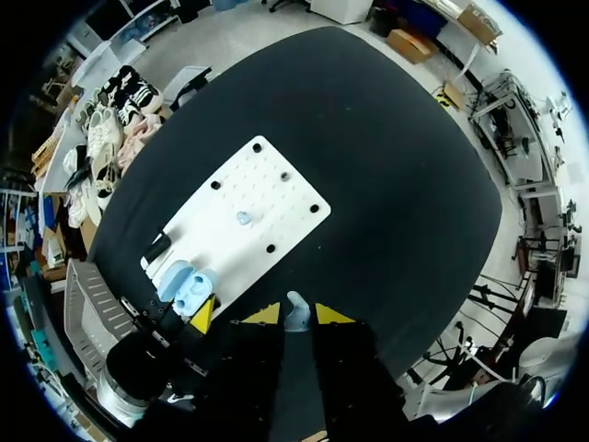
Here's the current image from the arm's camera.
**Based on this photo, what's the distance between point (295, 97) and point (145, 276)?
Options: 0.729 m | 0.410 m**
0.410 m

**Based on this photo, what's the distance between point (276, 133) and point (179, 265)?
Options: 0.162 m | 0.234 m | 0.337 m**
0.234 m

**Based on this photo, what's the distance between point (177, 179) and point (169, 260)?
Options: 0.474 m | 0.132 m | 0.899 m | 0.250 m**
0.132 m

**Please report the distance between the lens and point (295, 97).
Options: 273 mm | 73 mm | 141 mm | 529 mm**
273 mm

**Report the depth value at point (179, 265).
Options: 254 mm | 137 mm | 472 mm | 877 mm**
137 mm

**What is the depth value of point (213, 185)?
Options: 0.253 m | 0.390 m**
0.253 m

